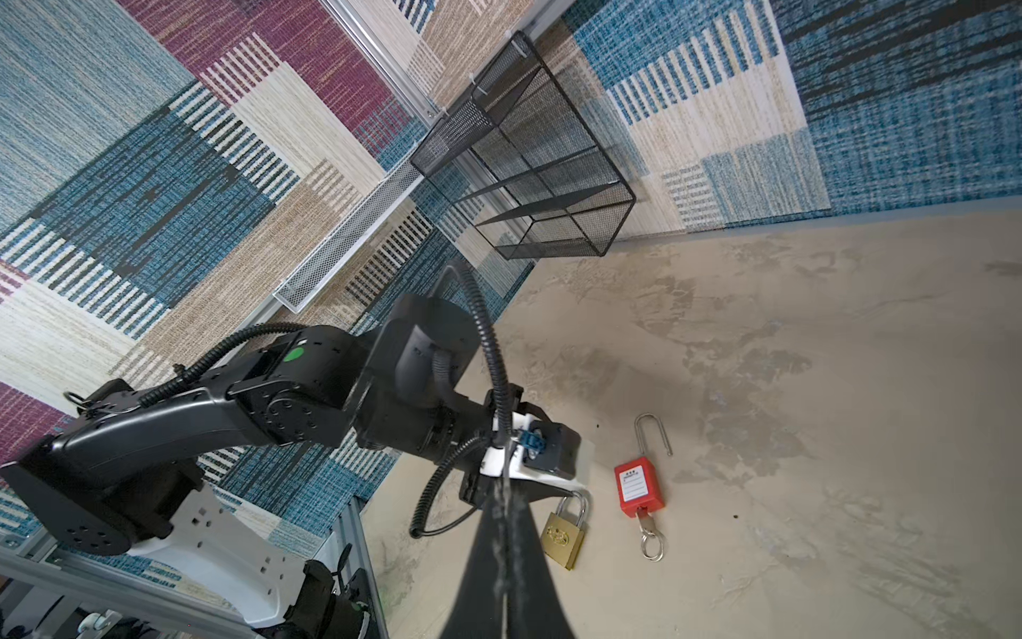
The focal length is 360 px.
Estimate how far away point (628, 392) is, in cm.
48.1
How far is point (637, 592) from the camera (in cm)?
33.3
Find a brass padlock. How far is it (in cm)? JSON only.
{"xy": [562, 535], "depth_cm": 40.1}
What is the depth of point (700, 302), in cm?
49.3
